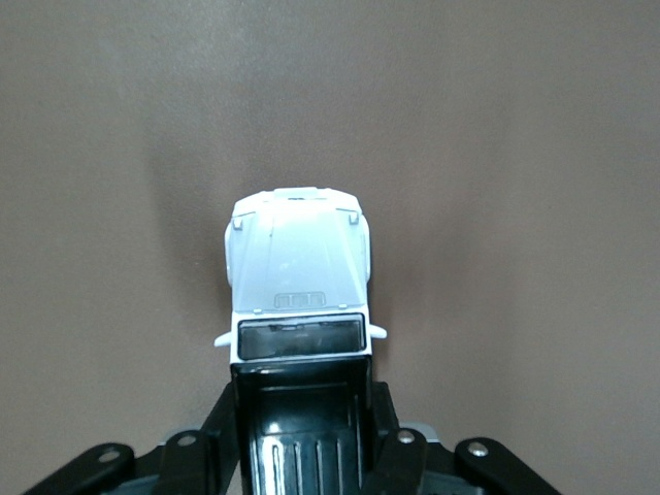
Q: So is the white jeep toy seen at (299, 273) further from the camera than 20 cm, would you say? Reply YES or NO.
A: NO
Q: Depth comparison between the spot at (278, 468) and the spot at (606, 439): which is farther?
A: the spot at (606, 439)
Q: Of the spot at (333, 281) and the spot at (602, 350), which has the smaller depth?
A: the spot at (333, 281)
Q: Is it the spot at (386, 447) or the spot at (387, 223) that's farther from the camera?
A: the spot at (387, 223)
Q: How much distance lies between the white jeep toy seen at (299, 273) and the spot at (333, 281), point to point? (in centimetres)
A: ~1.2 cm
Q: distance the spot at (278, 468) and the spot at (387, 223)
(in centimetres)
A: ~9.7 cm
Q: How far is the spot at (602, 350) from the spot at (386, 447)? (in centimetres)
A: ~12.9 cm
